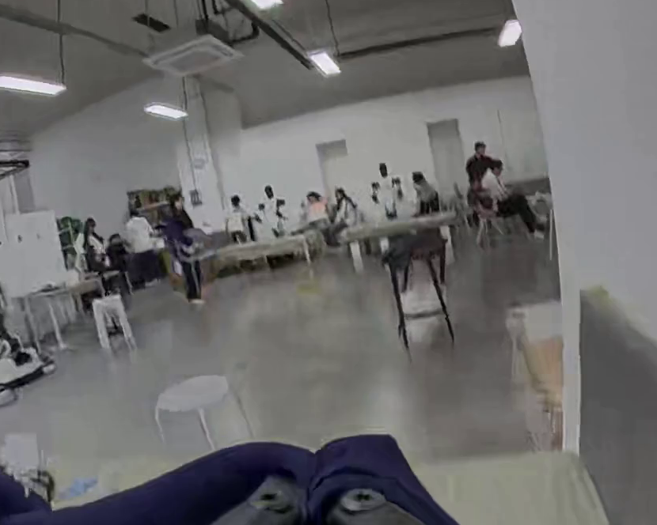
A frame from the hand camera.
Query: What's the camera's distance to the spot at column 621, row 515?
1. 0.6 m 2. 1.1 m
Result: 1
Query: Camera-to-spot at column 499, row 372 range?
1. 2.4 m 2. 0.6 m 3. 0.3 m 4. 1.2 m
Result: 1
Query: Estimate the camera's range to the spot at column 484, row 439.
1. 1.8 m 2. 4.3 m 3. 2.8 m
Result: 1
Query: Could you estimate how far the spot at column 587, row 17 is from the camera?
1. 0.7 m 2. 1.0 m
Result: 1
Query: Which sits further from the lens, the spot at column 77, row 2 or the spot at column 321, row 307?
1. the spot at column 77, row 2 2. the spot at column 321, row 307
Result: 1
